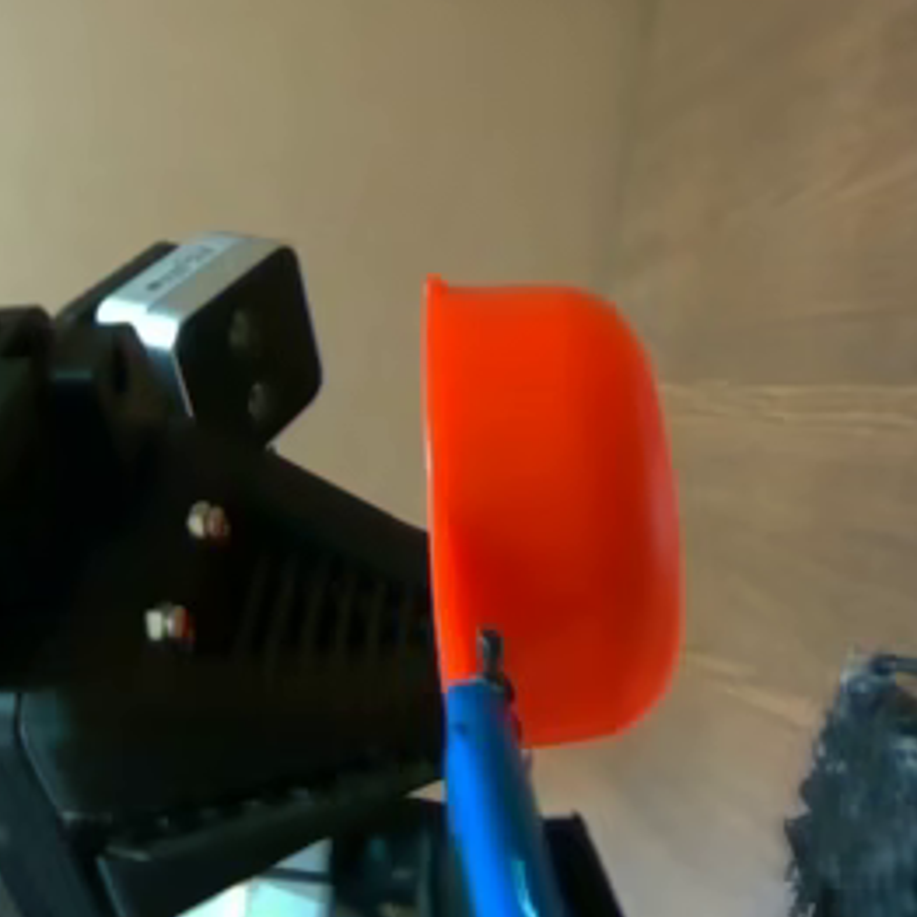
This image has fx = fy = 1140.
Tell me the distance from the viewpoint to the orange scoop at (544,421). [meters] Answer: roughly 0.140 m
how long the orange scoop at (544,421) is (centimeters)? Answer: roughly 5.8 cm
